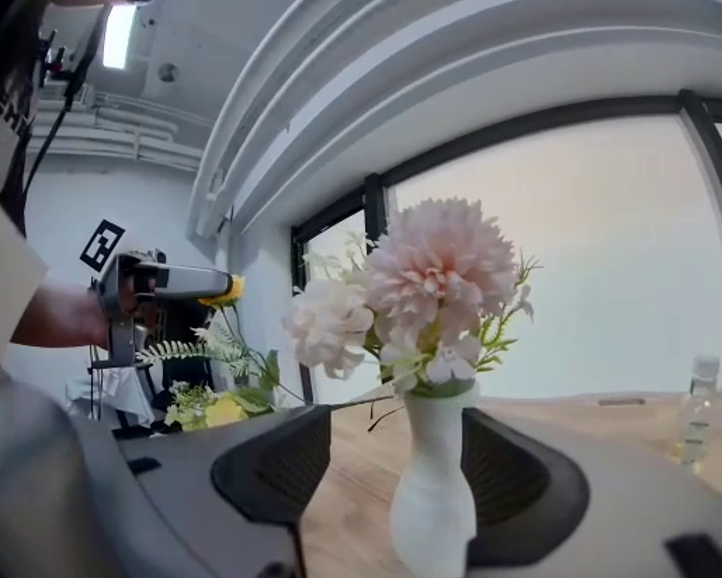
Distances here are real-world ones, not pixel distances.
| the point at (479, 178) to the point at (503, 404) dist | 96.1 cm |
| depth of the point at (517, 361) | 71.7 cm |
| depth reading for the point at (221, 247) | 205.0 cm |
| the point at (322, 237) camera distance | 163.8 cm |
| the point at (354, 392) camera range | 140.8 cm |
